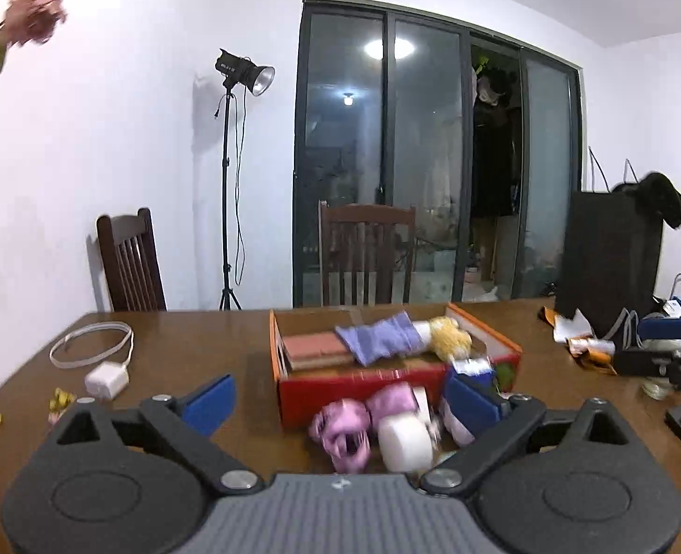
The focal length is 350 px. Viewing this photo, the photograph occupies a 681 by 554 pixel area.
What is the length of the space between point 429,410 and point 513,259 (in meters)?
2.533

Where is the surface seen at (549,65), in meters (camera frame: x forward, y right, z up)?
(2.129, 1.713, 1.776)

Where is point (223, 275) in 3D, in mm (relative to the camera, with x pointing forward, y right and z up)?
(2028, -703, 15)

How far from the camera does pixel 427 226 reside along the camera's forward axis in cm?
236.6

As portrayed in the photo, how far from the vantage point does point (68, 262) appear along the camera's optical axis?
0.641 metres

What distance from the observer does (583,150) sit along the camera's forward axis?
2279 mm

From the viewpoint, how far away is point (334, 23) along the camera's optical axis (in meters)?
1.893

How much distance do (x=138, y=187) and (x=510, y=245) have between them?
8.557 ft

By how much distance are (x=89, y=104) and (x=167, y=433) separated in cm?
96.8

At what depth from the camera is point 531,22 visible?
6.359 ft

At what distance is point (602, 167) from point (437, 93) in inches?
63.96

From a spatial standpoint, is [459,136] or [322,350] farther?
[459,136]

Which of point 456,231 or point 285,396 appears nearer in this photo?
point 285,396

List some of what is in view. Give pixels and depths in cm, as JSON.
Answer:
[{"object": "box", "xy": [368, 391], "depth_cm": 37.9}, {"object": "purple cloth", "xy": [380, 340], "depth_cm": 53.9}]

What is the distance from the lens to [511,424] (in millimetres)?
76

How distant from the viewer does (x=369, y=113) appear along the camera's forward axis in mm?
2103

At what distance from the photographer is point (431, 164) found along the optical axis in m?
2.250

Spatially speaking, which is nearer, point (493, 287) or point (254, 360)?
point (254, 360)
